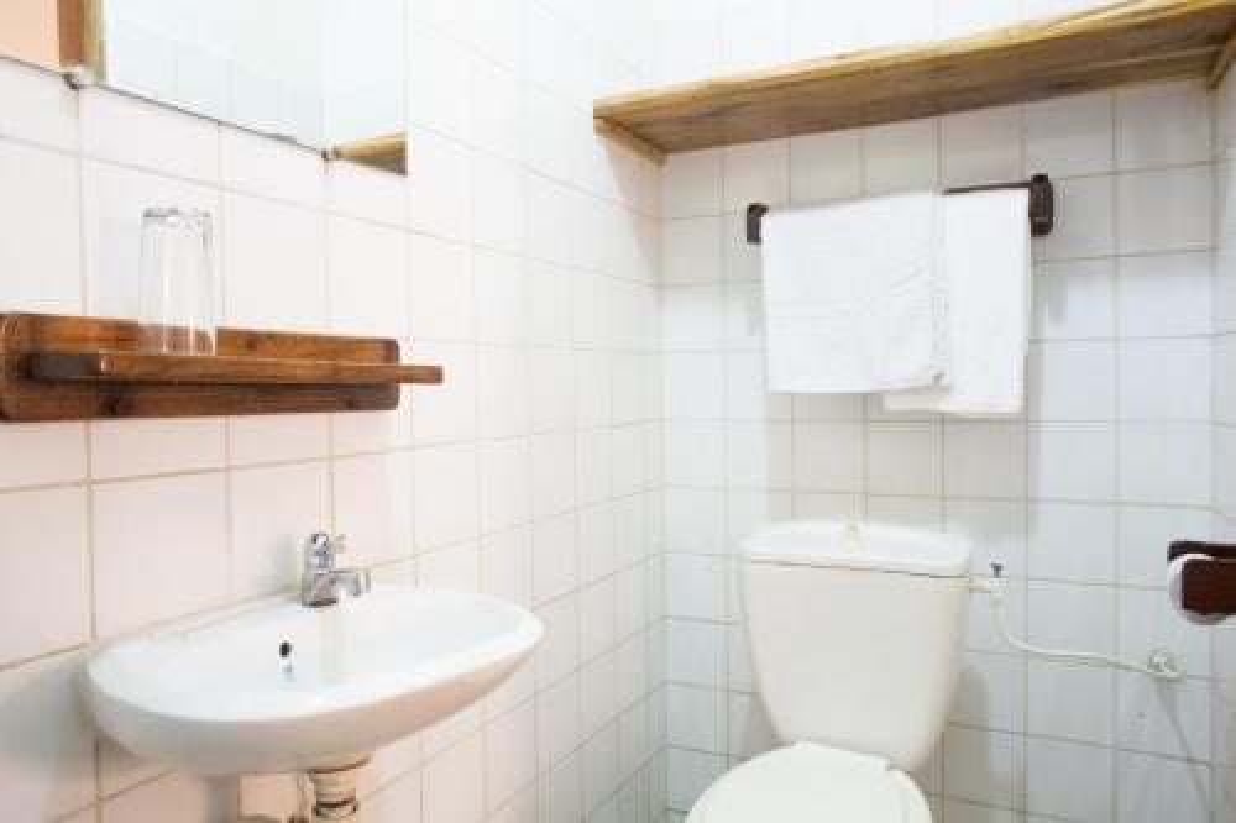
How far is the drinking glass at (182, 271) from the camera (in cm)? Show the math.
Edges: (176, 206), (176, 354)
True size ≈ 15.3 cm
Size in pixels = 354 - 206 = 148 px
Focal length ≈ 800 px
Depth = focal length * true size / size in pixels = 800 * 15.3 / 148 = 82.7 cm
